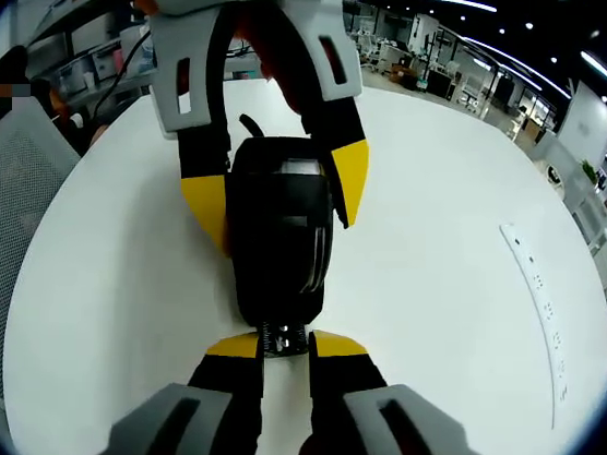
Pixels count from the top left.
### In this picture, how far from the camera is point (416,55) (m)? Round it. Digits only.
3.30

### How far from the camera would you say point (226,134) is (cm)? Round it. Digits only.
9

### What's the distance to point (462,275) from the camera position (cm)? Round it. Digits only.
16

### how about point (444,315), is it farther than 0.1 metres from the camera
Yes

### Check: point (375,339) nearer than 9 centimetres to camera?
No

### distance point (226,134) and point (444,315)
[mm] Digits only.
181

